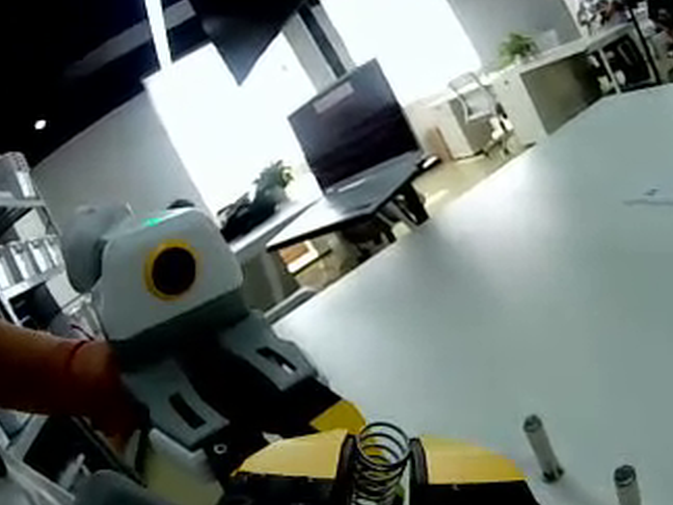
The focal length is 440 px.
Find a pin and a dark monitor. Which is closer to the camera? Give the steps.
Pin: pixel (549, 464), depth: about 24.0 cm
Dark monitor: pixel (352, 125), depth: about 103.0 cm
Compare the depths: 24.0 < 103.0
Answer: pin
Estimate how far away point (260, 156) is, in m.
4.232
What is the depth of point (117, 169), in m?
3.733
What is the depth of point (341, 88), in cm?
99.5
